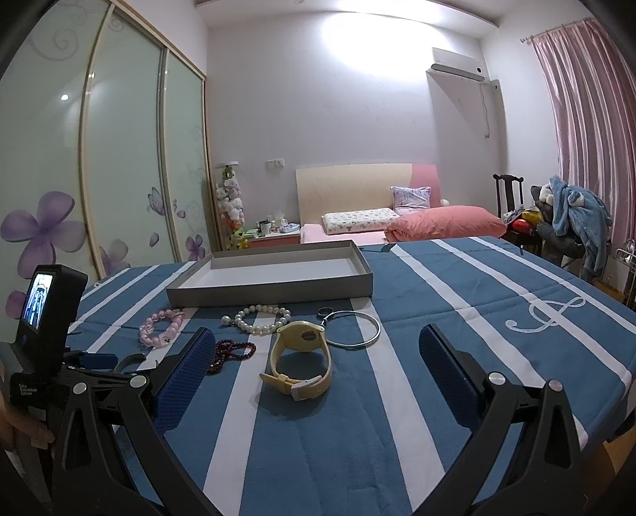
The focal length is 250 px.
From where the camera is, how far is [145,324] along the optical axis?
28.3cm

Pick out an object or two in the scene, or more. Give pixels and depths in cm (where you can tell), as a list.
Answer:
- yellow watch (300, 359): 22.7 cm
- ring (325, 312)
- thin silver hoop (352, 330)

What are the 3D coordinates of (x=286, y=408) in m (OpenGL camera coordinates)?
(-0.026, -0.121, -0.169)

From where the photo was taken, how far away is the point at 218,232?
7.777 ft

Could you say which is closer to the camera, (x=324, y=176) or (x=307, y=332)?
(x=307, y=332)

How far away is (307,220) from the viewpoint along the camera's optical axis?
2.33 m

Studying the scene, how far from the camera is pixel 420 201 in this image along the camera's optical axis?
2185 mm

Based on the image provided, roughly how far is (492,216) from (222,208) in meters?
2.17

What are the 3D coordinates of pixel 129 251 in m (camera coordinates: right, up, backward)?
(-1.032, 0.034, -1.057)

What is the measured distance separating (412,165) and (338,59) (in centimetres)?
138.0

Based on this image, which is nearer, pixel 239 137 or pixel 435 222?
pixel 435 222

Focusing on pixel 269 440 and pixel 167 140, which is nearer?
pixel 269 440

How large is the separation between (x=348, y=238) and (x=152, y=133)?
1.62 m

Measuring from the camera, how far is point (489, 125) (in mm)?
2133

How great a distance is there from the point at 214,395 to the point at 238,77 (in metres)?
2.76

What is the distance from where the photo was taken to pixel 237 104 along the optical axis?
2030 millimetres

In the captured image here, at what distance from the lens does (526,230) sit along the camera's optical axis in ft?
5.24

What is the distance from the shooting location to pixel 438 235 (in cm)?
119.4
